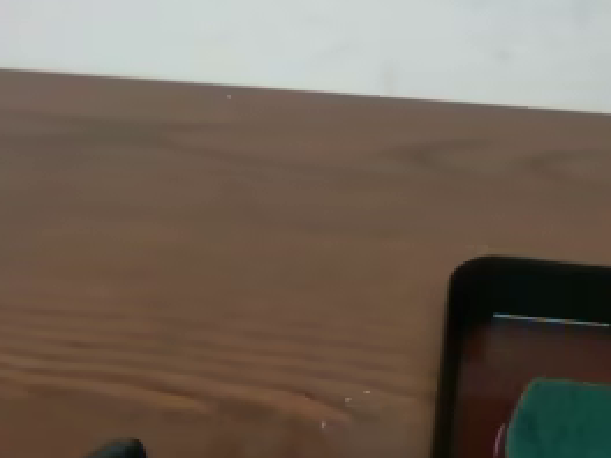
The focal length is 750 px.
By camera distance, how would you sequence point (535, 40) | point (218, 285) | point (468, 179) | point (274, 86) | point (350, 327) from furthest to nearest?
point (274, 86)
point (535, 40)
point (468, 179)
point (218, 285)
point (350, 327)

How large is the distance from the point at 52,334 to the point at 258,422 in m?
0.116

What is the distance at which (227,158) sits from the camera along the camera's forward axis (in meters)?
0.528

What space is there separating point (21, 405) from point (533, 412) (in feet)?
0.698

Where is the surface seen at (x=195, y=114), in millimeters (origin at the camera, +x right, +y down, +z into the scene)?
(-79, -86, 592)

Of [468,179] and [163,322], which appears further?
[468,179]

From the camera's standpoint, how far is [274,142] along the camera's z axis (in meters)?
0.547

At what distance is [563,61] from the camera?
56.1cm

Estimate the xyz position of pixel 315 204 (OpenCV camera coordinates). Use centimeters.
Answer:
(0.8, -1.5, 47.4)

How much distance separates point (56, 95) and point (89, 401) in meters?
0.348

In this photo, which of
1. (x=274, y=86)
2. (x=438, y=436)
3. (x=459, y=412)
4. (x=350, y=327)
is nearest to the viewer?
(x=438, y=436)

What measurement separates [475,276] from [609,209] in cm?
16.3

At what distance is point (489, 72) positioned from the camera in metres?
0.579

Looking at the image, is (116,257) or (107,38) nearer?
(116,257)

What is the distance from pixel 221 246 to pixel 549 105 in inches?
11.85

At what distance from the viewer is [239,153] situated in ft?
1.753

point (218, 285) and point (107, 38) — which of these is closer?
point (218, 285)

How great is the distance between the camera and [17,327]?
1.279 feet

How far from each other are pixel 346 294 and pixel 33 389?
0.147 m

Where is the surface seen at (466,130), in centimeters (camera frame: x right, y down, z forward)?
(12.1, -7.4, 55.3)

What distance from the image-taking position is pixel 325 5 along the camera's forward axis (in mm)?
581

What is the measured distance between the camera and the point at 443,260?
16.42 inches

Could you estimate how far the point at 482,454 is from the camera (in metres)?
0.294
